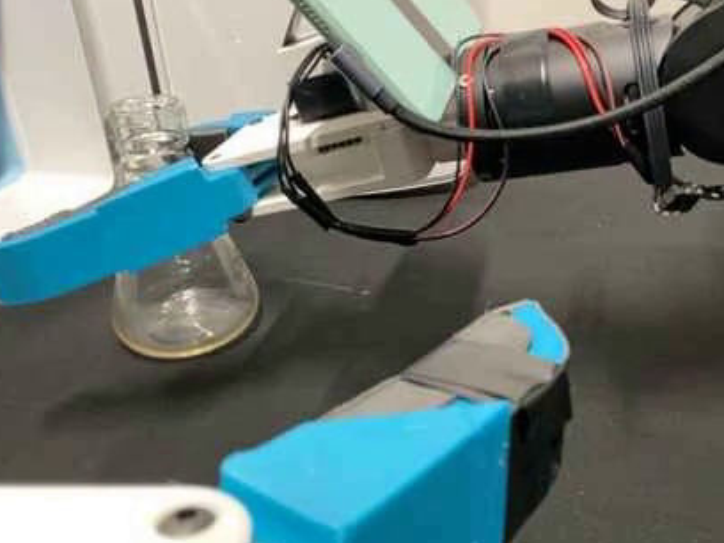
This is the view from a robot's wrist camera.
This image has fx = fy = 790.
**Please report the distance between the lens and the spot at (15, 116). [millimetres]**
623 millimetres

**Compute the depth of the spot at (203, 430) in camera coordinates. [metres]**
0.375 metres

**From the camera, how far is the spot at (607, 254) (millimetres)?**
493 millimetres

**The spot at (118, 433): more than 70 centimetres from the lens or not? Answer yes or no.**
no

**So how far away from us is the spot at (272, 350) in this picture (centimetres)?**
42.9 centimetres

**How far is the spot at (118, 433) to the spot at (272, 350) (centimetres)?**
8.8 centimetres

